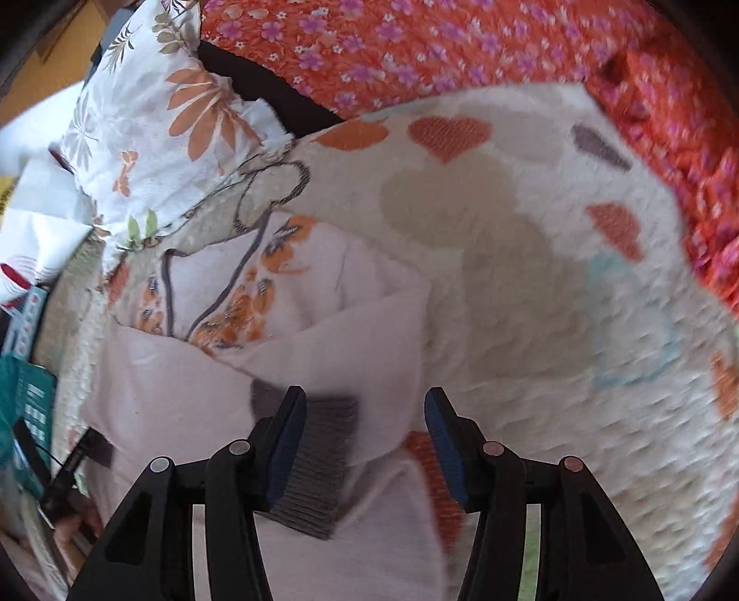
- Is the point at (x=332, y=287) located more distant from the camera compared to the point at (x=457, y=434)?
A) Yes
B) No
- A) Yes
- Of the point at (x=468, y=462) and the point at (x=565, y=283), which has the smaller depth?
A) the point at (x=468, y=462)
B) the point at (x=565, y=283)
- A) the point at (x=468, y=462)
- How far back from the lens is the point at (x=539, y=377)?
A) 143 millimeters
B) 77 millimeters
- A) 143 millimeters
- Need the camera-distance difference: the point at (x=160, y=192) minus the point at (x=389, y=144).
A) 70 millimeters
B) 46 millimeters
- B) 46 millimeters
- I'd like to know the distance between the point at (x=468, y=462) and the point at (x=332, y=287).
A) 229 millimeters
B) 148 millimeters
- B) 148 millimeters
